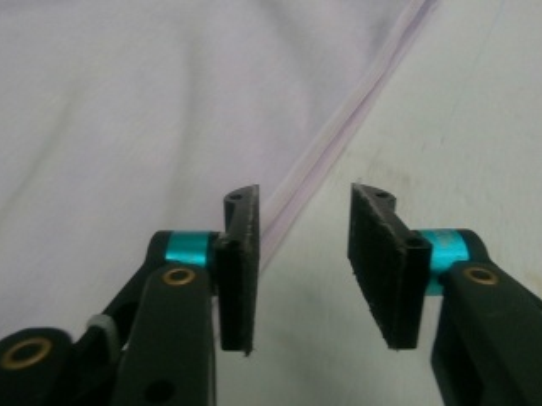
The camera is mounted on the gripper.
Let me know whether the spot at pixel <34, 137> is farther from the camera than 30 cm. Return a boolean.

False

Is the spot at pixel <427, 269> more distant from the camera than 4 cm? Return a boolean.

True

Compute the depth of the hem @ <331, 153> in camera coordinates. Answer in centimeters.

16.8 cm from the camera.

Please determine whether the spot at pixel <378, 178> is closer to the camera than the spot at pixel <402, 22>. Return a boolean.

True

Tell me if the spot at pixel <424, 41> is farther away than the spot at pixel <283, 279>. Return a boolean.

True

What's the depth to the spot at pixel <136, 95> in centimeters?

20.1 cm, roughly.

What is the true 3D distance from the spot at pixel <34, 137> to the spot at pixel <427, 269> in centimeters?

My estimate is 19.8 cm.

